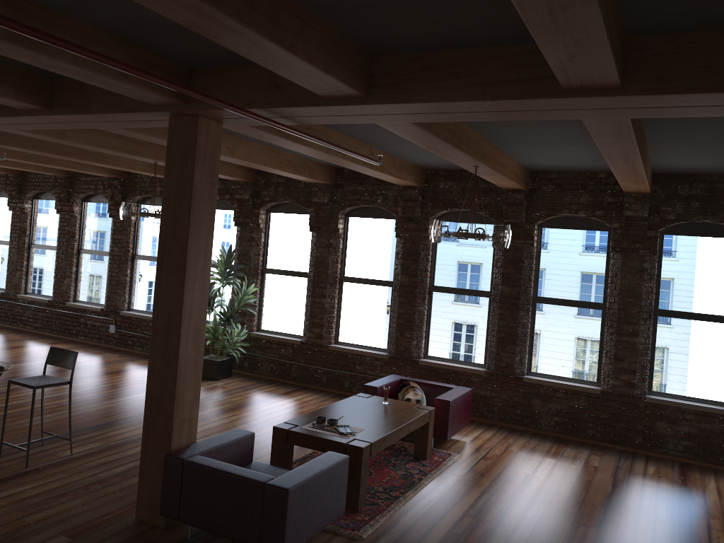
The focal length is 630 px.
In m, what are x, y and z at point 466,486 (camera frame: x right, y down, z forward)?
(1.00, 2.33, 5.99)

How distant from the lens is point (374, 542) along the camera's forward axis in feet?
15.4

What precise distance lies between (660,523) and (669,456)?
7.18ft

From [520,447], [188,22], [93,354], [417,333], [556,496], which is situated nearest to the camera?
[188,22]

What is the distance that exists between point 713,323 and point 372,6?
20.8ft

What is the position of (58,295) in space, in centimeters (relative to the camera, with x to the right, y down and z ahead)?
(-594, 103, 1225)

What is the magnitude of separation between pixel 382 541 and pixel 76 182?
9946 mm

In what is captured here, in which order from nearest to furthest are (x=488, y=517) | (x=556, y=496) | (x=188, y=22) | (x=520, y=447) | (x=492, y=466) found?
(x=188, y=22), (x=488, y=517), (x=556, y=496), (x=492, y=466), (x=520, y=447)

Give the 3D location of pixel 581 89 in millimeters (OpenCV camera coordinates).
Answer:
(1169, -815, 3335)

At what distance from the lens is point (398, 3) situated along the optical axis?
305 cm

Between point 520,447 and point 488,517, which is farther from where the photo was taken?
point 520,447

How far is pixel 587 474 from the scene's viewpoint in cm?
662

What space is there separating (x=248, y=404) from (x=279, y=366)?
157cm

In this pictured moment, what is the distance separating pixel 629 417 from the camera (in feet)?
25.0

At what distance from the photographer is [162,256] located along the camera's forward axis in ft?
15.6

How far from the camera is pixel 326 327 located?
31.5 ft

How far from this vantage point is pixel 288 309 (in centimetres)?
1009

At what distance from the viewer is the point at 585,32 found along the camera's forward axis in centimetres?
252

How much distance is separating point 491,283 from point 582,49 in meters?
6.16

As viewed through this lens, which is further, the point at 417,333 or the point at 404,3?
the point at 417,333

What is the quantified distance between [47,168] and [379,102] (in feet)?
32.4

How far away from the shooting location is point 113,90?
4.26 m
